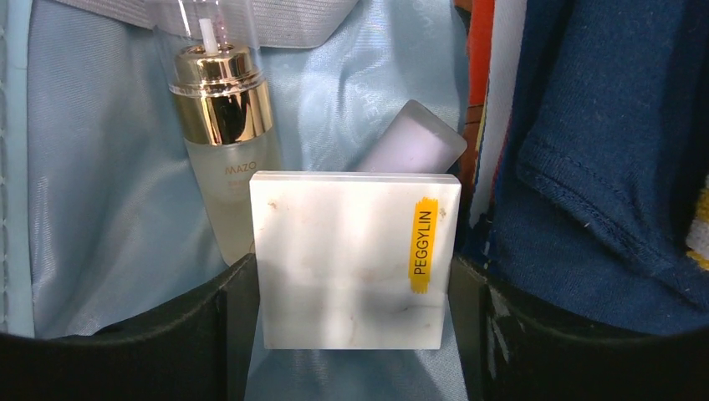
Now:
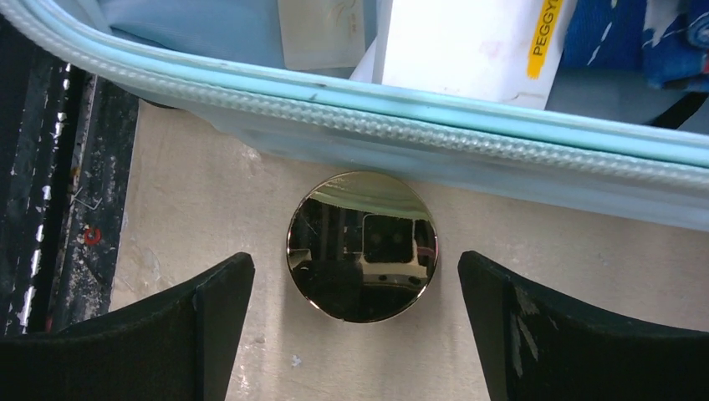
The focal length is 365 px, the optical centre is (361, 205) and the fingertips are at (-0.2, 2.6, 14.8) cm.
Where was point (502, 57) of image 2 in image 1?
[379, 279]
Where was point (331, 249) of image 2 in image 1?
out of view
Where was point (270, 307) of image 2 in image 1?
out of view
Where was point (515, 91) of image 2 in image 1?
[402, 305]
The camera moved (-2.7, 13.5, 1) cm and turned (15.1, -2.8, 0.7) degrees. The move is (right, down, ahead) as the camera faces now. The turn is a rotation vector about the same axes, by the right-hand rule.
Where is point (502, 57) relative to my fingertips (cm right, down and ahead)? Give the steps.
Match in image 1: (379, 279)
Lens distortion: small
Corrected for the turn = (379, 279) rotated by (-15.1, 2.8, -0.7) degrees = (401, 388)
Shift in y = 388 - 57 = 331 px
Pixels from centre = 388 - 205 = 183 px
Depth = (focal length * move down - pixels from centre * move ahead) / shift = (365 * 13.5 - 183 * 1) / 331 = (4927.5 - 183) / 331 = 4744.5 / 331 = 14.3 cm
Right of the camera = (x - centre x) * depth / focal length = (502 - 361) * 14.3 / 365 = 5.5 cm
Down from the camera = (y - centre y) * depth / focal length = (57 - 205) * 14.3 / 365 = -5.8 cm
Offset = (right, down, depth) - fingertips = (5.5, -5.8, 14.3) - (-0.2, 2.6, 14.8) = (5.7, -8.4, -0.5) cm
Is that point where the fingertips would close? no
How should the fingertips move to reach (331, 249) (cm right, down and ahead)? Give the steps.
Match in image 1: out of view, so can't triangulate
Estimated depth: about 13.1 cm
Right of the camera = (x - centre x) * depth / focal length = (331 - 361) * 13.1 / 365 = -1.1 cm
Down from the camera = (y - centre y) * depth / focal length = (249 - 205) * 13.1 / 365 = 1.6 cm
Offset = (right, down, depth) - fingertips = (-1.1, 1.6, 13.1) - (-0.2, 2.6, 14.8) = (-0.9, -1.0, -1.7) cm
Is that point where the fingertips would close? no
